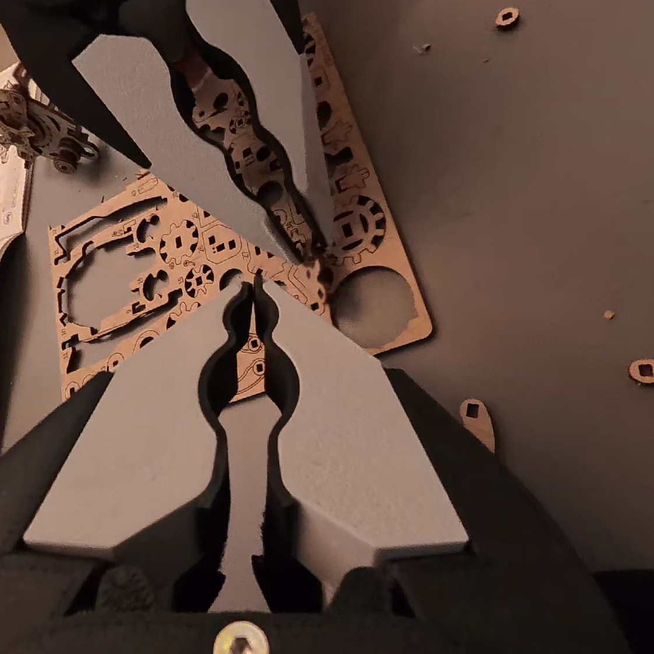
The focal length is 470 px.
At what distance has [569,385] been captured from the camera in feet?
0.507

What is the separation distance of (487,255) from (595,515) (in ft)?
0.277

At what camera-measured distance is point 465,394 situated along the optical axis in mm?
164

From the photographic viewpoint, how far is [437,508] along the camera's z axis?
0.238 feet

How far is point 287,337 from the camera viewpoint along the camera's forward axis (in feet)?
0.347

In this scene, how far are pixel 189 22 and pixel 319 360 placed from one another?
0.402 feet

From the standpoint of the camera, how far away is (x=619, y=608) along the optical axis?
0.129 metres

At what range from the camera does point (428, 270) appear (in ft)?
0.583

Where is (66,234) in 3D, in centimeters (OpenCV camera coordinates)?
(-15.5, -5.5, 25.7)

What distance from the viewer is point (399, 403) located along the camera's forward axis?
0.091 metres

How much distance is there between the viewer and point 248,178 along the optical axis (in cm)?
21.3

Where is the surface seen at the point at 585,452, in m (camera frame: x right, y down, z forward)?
(0.073, 0.036, 0.149)

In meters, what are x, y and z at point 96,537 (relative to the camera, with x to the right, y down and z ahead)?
(-0.032, 0.029, 0.061)

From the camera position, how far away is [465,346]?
0.549 feet
